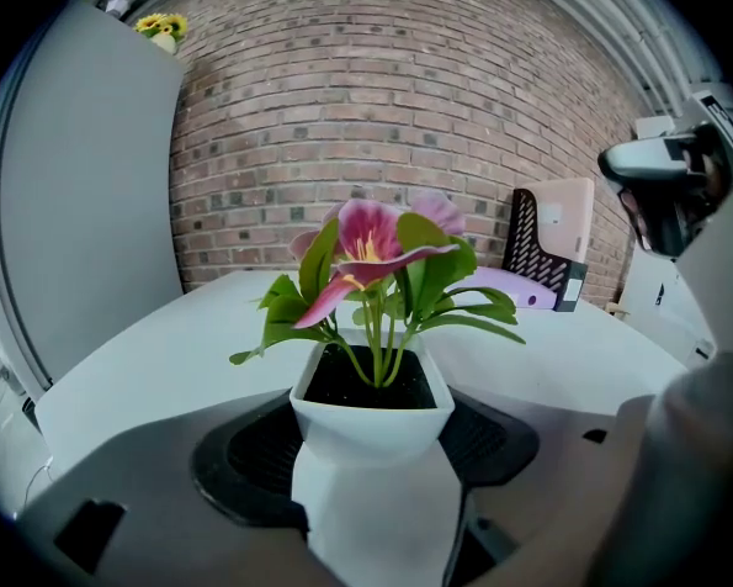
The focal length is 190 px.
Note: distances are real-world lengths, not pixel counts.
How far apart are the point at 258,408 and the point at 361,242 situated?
10.0 cm

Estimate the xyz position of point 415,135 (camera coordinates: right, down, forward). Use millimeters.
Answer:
(138, -450, 423)

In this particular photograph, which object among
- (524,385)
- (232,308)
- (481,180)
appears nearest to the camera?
(524,385)

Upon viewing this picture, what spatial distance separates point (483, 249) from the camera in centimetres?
55.5

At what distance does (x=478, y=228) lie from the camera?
52.9 cm

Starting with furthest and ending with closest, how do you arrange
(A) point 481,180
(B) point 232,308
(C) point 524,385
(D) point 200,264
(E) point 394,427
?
(D) point 200,264 > (A) point 481,180 > (B) point 232,308 > (C) point 524,385 > (E) point 394,427

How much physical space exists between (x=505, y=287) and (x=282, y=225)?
60.4 cm

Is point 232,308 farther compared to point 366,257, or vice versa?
point 232,308

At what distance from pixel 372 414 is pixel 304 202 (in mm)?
546

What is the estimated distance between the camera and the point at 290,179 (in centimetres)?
45.9

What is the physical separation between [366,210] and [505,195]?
662mm

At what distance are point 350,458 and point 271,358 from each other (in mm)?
161

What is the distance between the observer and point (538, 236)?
0.387 metres

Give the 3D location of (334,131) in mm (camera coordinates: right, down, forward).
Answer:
(-90, -448, 415)

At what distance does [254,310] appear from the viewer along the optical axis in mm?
318

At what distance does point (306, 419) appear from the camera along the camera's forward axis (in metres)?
0.085

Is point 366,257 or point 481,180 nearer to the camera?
point 366,257

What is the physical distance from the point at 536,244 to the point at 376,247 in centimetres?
56.4

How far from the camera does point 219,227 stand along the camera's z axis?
1.615ft

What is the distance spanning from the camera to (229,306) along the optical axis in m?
0.323

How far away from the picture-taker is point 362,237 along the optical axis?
9.9cm

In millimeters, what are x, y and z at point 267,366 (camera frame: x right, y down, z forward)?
(-116, 86, 196)

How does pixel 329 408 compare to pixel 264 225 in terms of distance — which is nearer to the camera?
pixel 329 408
